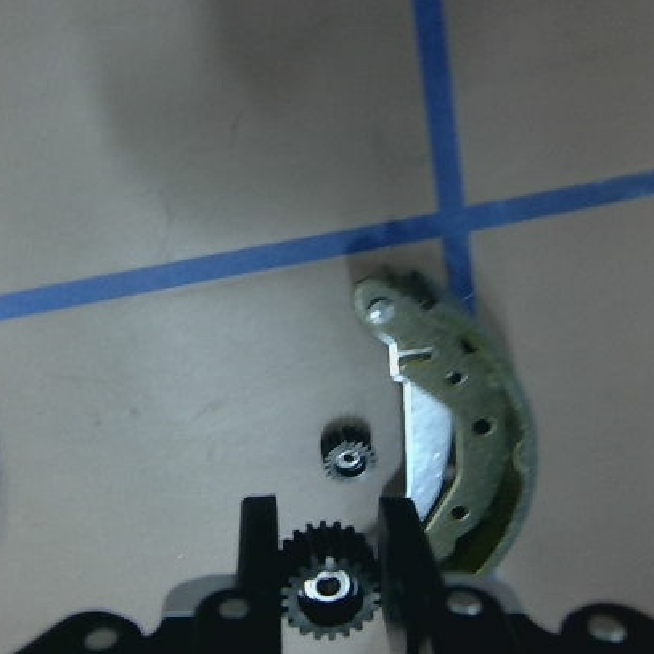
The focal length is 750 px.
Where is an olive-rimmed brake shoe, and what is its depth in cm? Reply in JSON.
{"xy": [460, 433], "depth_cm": 28.5}
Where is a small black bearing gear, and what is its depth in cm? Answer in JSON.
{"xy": [323, 588], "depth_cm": 15.6}
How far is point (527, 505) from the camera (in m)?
0.296
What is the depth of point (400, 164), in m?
0.267
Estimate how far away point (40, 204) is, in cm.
26.9
